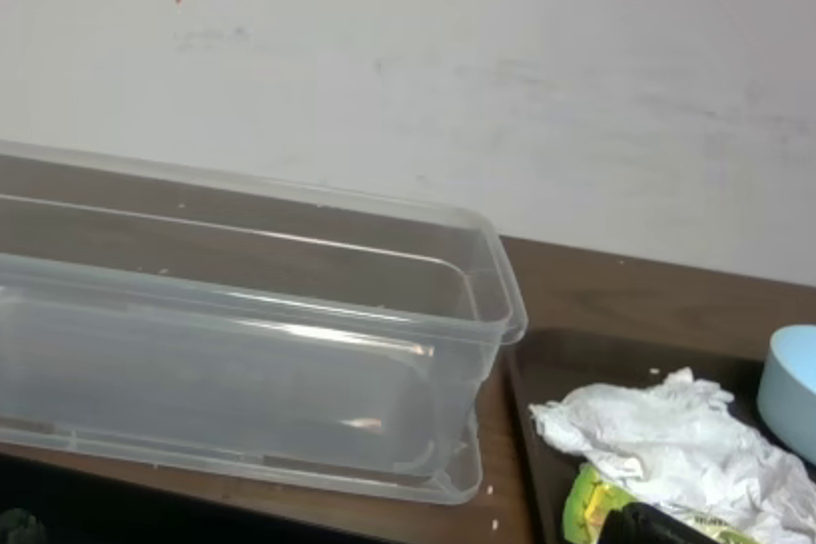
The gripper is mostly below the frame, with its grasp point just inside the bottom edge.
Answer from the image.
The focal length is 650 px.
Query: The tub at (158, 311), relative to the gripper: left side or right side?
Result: left
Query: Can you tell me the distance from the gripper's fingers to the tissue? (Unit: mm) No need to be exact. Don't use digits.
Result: three hundred twenty-nine millimetres
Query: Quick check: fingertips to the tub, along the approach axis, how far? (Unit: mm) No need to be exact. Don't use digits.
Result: one hundred eighty-five millimetres
